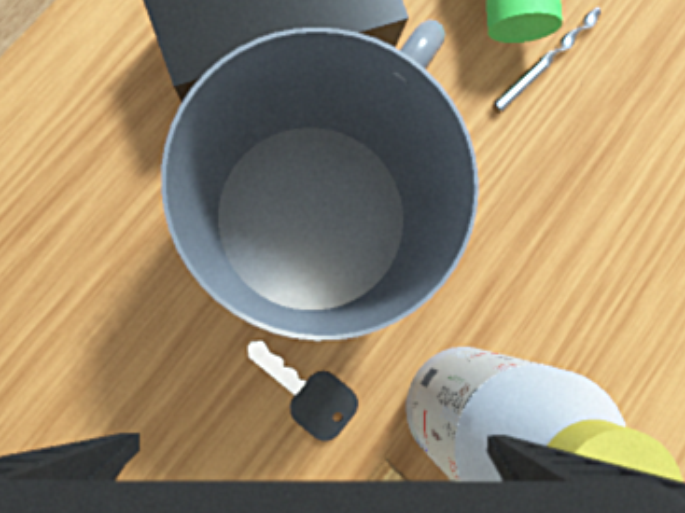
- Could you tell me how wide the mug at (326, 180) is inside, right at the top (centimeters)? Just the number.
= 8.6
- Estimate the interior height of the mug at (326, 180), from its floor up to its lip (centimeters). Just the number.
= 8.1
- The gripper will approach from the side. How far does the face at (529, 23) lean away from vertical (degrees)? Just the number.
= 0
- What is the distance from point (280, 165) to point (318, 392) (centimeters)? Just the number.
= 9.2
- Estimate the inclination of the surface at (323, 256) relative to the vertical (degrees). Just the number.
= 90
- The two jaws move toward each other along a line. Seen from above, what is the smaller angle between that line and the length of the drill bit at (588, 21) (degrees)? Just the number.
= 45
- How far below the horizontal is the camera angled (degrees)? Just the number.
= 83
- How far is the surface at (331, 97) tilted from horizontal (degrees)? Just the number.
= 85
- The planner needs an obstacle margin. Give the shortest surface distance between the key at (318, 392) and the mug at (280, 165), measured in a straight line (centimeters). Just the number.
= 1.5
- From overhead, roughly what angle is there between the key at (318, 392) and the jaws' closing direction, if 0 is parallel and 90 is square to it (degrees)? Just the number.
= 39
